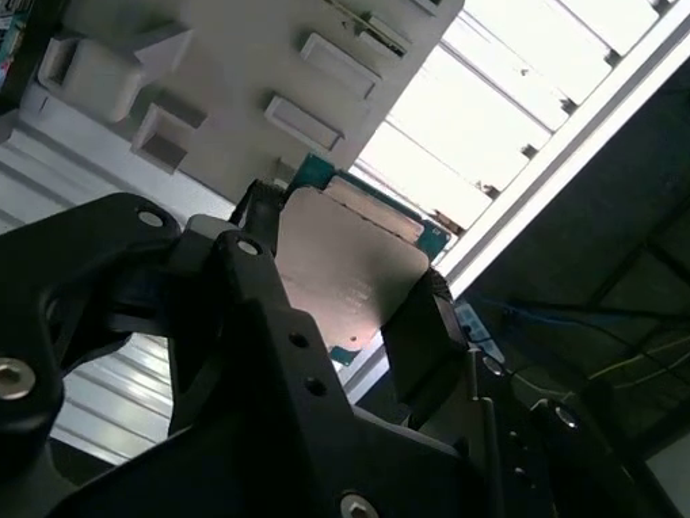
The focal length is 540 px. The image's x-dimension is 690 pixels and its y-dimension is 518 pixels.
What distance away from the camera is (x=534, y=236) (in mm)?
1332

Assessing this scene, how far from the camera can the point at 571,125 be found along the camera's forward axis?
1.325 feet

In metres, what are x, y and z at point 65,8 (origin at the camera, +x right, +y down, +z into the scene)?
(-0.184, -0.165, 0.345)

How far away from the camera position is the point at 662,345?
1490mm

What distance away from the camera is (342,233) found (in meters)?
0.144

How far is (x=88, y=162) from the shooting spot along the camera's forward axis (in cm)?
40.0

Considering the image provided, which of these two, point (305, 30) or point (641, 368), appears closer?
point (305, 30)

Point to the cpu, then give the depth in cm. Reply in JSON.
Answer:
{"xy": [353, 271], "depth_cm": 14.9}

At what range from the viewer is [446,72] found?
38.4 cm

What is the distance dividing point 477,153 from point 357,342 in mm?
288

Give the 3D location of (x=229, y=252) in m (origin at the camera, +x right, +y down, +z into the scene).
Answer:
(-0.023, -0.001, 0.104)

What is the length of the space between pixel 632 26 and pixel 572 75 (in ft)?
0.149

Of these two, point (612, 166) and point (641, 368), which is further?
point (641, 368)

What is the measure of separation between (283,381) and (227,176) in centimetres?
34.7

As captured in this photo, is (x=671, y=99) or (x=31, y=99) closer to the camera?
(x=31, y=99)

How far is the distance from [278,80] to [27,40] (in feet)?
0.549

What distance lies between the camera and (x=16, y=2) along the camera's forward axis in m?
0.314

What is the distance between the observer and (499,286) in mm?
1393
